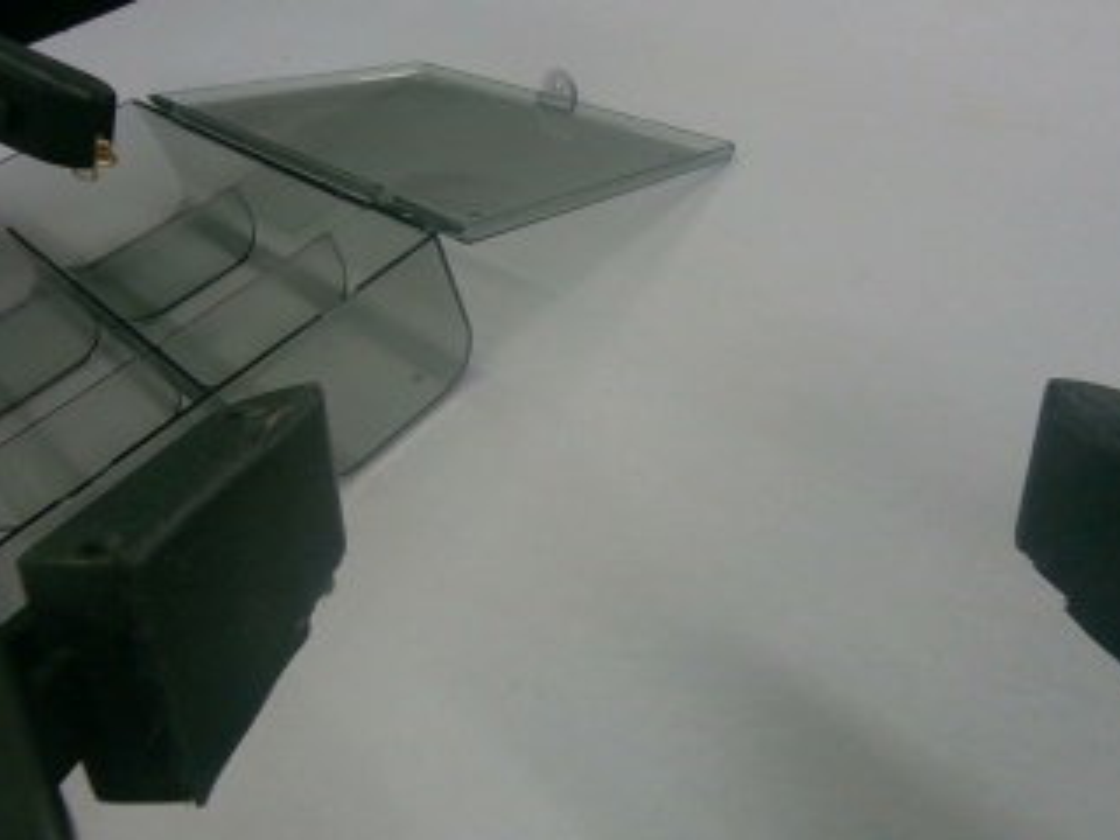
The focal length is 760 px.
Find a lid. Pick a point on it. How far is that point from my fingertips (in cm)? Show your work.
Where the fingertips would meet: at (685, 464), depth ≈ 11.2 cm
Lid: at (474, 155), depth ≈ 29.9 cm
Ahead = object depth − fingertip depth = 29.9 − 11.2 = 18.7 cm
Right of the fingertips ≈ -6.8 cm
Down from the fingertips ≈ -11.0 cm
Distance = √(ahead² + right² + down²) = √(18.7² + (-6.8)² + (-11.0)²) = 22.7 cm
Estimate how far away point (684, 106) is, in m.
0.30
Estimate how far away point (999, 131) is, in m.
0.26
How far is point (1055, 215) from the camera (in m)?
0.23
